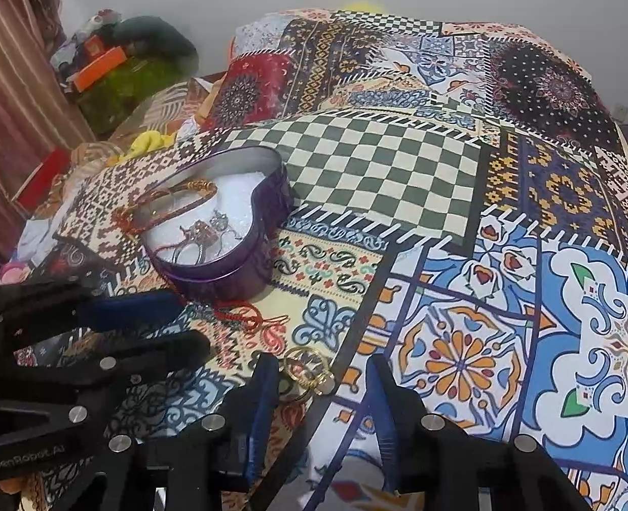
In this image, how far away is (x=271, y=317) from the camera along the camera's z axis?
0.490 feet

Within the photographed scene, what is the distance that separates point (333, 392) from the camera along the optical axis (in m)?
0.120

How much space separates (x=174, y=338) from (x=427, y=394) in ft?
0.361

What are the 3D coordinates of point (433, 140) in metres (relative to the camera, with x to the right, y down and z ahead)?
(0.085, -0.084, 0.204)

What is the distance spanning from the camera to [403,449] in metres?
0.065

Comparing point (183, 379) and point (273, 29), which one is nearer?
point (183, 379)

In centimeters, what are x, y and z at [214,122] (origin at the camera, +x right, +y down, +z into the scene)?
(-18.2, -24.8, 52.3)

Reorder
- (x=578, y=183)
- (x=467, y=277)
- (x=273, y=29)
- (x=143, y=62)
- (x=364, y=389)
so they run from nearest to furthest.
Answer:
(x=364, y=389), (x=467, y=277), (x=578, y=183), (x=273, y=29), (x=143, y=62)

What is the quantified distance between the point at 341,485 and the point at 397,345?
64 mm

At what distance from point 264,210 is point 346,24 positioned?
605 millimetres

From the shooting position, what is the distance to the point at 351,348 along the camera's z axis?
13.2 cm

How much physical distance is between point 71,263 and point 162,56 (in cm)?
162.1

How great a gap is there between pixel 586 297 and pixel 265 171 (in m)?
0.198

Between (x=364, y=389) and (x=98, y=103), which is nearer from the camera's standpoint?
(x=364, y=389)

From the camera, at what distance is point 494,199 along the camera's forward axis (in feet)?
0.564

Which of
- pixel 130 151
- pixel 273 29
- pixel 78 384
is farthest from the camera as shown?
pixel 130 151

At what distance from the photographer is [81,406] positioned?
0.075 m

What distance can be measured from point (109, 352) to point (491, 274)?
18.1 cm

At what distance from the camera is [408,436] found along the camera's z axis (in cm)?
6.9

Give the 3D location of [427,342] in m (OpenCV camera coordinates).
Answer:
(0.049, 0.037, 0.126)

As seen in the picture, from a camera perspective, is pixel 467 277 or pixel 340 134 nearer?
pixel 467 277

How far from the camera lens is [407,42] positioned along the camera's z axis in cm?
50.5

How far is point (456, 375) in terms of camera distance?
0.115m
